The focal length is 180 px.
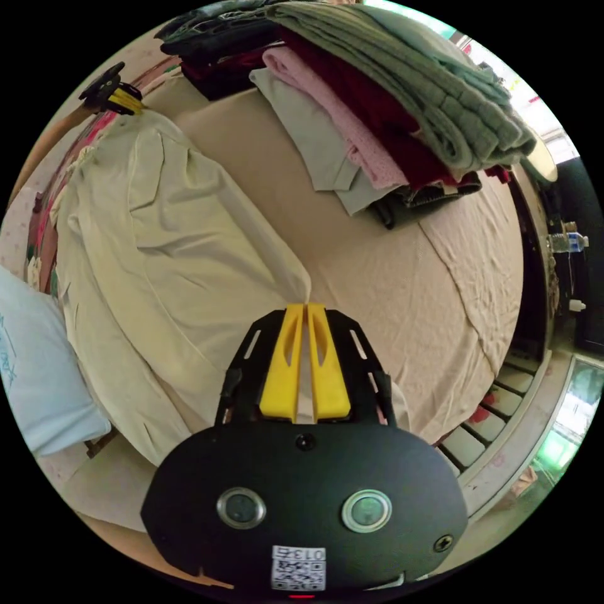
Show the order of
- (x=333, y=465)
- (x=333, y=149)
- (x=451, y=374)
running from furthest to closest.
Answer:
(x=451, y=374), (x=333, y=149), (x=333, y=465)

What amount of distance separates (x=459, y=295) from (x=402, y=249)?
5.69 inches

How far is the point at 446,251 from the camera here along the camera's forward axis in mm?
231

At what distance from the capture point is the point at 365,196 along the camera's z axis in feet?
0.627

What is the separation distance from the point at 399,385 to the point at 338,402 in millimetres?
242

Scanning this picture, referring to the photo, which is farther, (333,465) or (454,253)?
(454,253)

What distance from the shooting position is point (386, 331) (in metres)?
0.232

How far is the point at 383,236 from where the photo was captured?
0.224 m

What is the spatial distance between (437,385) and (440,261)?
0.709 ft

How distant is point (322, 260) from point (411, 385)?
242 millimetres

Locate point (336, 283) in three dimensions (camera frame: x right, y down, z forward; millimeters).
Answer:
(43, -31, 225)

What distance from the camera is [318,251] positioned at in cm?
22.1

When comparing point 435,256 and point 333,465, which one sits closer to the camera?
point 333,465

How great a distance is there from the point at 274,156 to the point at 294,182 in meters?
0.062

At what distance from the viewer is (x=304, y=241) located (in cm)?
22.0

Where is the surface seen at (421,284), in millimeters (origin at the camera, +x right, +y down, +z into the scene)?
(180, -35, 232)

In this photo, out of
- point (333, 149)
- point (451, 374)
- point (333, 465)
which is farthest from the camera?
point (451, 374)

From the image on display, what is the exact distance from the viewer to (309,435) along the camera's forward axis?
4.6 cm

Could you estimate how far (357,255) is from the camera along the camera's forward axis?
0.224 metres

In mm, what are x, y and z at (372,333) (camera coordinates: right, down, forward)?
(96, 36, 231)

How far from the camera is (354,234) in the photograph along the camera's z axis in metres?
0.222

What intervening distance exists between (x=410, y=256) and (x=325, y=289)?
0.463 feet
